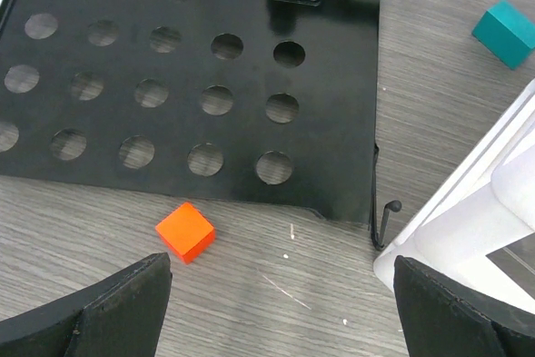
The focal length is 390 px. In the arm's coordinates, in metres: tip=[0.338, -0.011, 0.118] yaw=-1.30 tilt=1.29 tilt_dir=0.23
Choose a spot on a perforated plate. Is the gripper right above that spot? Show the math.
Perforated plate: at (173, 97)
Where the gripper would land: (260, 315)
Error right in the picture ≈ -0.068 m
Error up in the picture ≈ 0.149 m
Picture right, in the arm's axes = (cos(yaw), sin(yaw)) = (cos(-1.30), sin(-1.30)) = (0.267, -0.964)
Picture up, in the arm's axes = (-sin(yaw), cos(yaw)) = (0.964, 0.267)
Move = error right × picture right + error up × picture up = -0.068 × (0.267, -0.964) + 0.149 × (0.964, 0.267) = (0.125, 0.105) m
New position = tip + move = (0.338, -0.011) + (0.125, 0.105) = (0.463, 0.094) m
Length of the move = √(0.125² + 0.105²) = 0.163 m
Lined up (within 0.02 m)? 0.163 ≥ 0.02, so no
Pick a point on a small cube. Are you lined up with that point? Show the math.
Small cube: at (184, 229)
Where the gripper would land: (260, 315)
Error right in the picture ≈ -0.048 m
Error up in the picture ≈ 0.044 m
Picture right, in the arm's axes = (cos(yaw), sin(yaw)) = (cos(-1.30), sin(-1.30)) = (0.267, -0.964)
Picture up, in the arm's axes = (-sin(yaw), cos(yaw)) = (0.964, 0.267)
Move = error right × picture right + error up × picture up = -0.048 × (0.267, -0.964) + 0.044 × (0.964, 0.267) = (0.030, 0.058) m
New position = tip + move = (0.338, -0.011) + (0.030, 0.058) = (0.368, 0.047) m
Length of the move = √(0.030² + 0.058²) = 0.065 m
Lined up (within 0.02 m)? 0.065 ≥ 0.02, so no
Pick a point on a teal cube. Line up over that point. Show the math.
Teal cube: at (508, 34)
Where the gripper would land: (260, 315)
Error right in the picture ≈ 0.194 m
Error up in the picture ≈ 0.226 m
Picture right, in the arm's axes = (cos(yaw), sin(yaw)) = (cos(-1.30), sin(-1.30)) = (0.267, -0.964)
Picture up, in the arm's axes = (-sin(yaw), cos(yaw)) = (0.964, 0.267)
Move = error right × picture right + error up × picture up = 0.194 × (0.267, -0.964) + 0.226 × (0.964, 0.267) = (0.270, -0.127) m
New position = tip + move = (0.338, -0.011) + (0.270, -0.127) = (0.608, -0.138) m
Length of the move = √(0.270² + (-0.127)²) = 0.298 m
Already lined up (within 0.02 m)? 0.298 ≥ 0.02, so no
